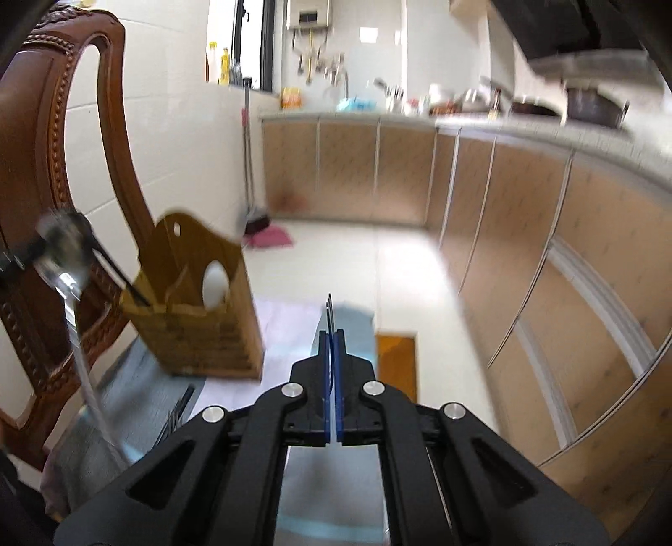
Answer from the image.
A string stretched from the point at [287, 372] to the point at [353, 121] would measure 1.55 metres.
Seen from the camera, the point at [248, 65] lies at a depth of 1.36 metres.
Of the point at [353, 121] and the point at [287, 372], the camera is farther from the point at [353, 121].
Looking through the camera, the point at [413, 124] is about 1.37 metres away.
